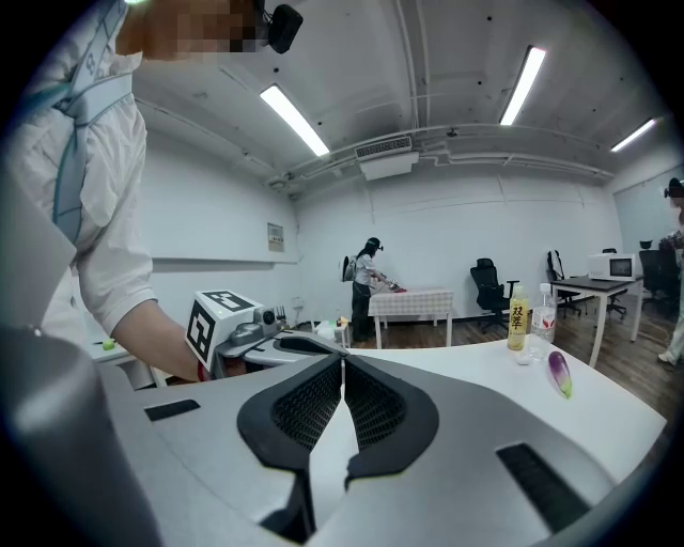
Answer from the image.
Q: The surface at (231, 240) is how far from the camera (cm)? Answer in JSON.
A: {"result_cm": 211.4}
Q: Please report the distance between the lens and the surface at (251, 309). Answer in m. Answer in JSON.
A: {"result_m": 0.181}
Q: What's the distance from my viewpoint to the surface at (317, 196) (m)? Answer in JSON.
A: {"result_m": 3.384}
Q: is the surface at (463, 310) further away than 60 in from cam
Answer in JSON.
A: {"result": true}
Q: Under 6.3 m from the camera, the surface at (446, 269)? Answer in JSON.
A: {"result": true}
